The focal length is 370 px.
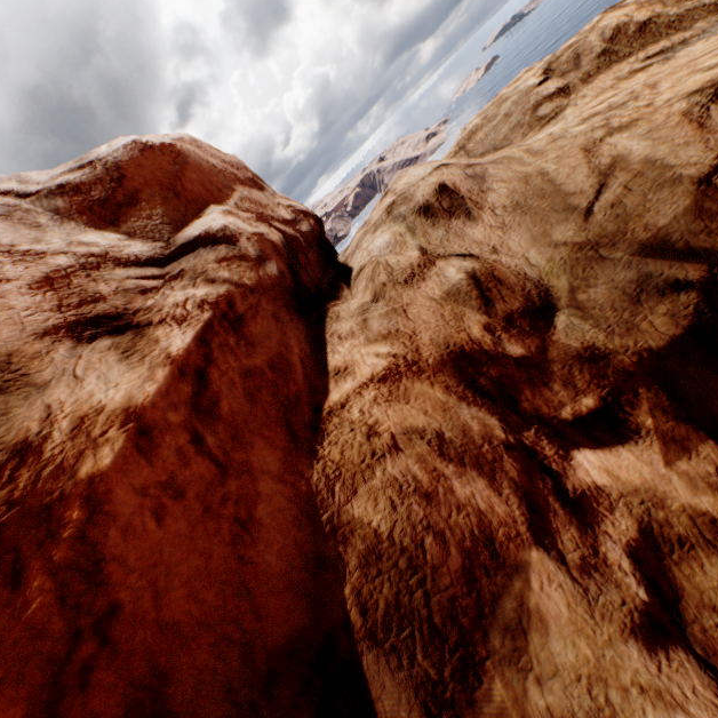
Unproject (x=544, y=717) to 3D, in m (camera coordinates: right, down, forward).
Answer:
(1.03, 1.99, 2.02)

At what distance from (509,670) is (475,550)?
0.64m

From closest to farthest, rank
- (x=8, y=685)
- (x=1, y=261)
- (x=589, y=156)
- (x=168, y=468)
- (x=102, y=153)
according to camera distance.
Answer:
(x=8, y=685)
(x=168, y=468)
(x=1, y=261)
(x=589, y=156)
(x=102, y=153)

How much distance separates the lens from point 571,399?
378 cm

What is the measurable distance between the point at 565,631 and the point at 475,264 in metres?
3.79

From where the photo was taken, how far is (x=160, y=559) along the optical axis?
2.27 metres

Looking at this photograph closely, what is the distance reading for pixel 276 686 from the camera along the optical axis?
2.54m

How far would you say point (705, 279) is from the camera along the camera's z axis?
3422 millimetres

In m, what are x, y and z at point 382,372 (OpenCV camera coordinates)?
(0.24, 0.13, 3.70)

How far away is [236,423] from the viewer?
300 centimetres

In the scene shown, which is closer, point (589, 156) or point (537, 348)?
point (537, 348)

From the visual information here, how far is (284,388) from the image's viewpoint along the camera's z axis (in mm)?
3471

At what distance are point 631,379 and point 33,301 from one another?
550 centimetres

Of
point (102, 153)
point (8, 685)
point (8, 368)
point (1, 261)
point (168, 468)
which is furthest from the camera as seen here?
point (102, 153)

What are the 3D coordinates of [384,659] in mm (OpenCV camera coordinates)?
(169, 1973, 2394)

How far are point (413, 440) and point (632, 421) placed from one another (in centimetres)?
214

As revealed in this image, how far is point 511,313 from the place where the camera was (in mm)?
4284

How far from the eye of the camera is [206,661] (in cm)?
231

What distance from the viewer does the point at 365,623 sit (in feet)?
8.26

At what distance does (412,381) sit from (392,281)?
164 centimetres

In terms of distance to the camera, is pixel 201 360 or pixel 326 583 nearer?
pixel 326 583

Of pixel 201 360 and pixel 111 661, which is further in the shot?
pixel 201 360

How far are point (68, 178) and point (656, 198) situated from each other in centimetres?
682
